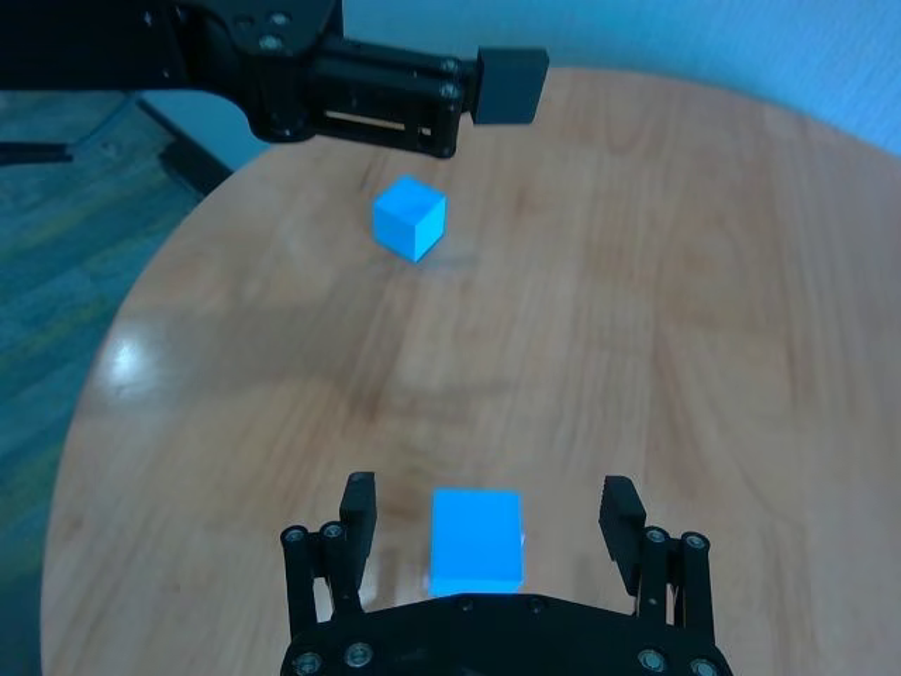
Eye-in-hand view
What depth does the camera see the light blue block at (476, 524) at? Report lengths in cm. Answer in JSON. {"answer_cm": 21.7}
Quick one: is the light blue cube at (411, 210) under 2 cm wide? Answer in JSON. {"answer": false}
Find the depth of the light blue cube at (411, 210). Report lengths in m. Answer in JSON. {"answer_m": 0.308}
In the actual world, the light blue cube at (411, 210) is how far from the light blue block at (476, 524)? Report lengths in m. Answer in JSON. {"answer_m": 0.173}
